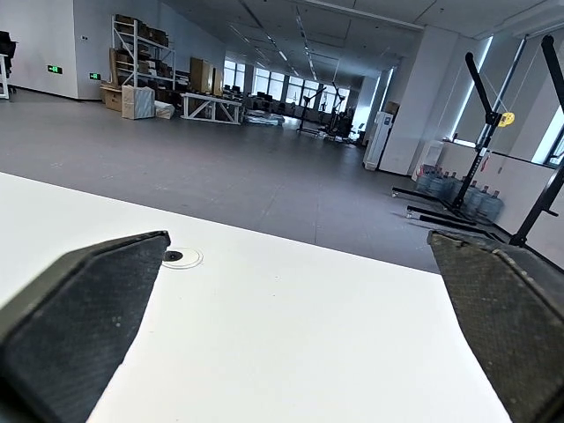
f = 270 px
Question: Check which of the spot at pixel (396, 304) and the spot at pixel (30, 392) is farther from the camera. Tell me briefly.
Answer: The spot at pixel (396, 304), by depth.

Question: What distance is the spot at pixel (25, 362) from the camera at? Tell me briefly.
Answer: Estimated at 0.044 meters.

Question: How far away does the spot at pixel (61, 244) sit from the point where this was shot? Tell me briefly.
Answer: 0.375 meters from the camera.

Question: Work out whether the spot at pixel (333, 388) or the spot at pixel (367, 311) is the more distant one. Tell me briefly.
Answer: The spot at pixel (367, 311).

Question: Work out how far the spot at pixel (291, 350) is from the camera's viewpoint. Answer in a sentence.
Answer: Its depth is about 0.291 meters.

